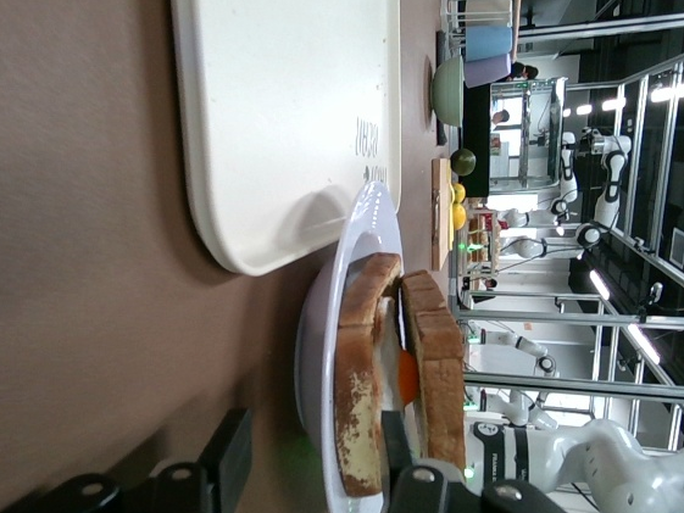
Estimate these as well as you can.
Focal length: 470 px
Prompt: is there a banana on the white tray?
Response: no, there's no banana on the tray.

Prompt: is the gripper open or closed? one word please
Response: open

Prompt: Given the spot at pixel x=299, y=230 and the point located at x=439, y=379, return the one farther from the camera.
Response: I'd go with the spot at pixel x=299, y=230.

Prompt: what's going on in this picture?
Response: a gripper is reaching toward a plate of bread slices with something orange between them, next to a white tray on a brown table, with robot arms in the background.

